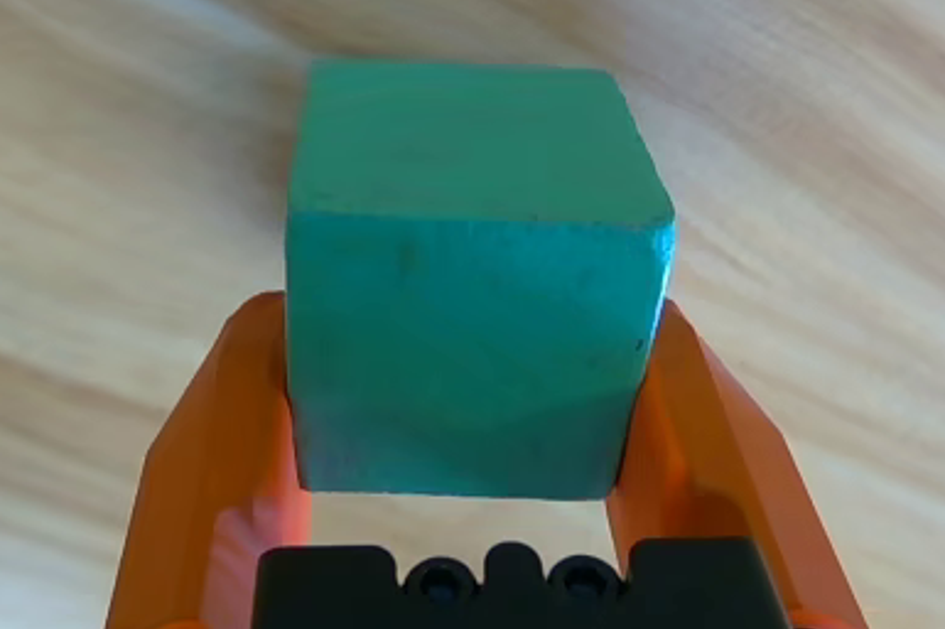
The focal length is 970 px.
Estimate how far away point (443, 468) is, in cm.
11.7
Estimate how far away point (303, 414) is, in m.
0.11
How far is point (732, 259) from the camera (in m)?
0.16
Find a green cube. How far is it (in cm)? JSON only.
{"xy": [479, 212], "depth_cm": 9.7}
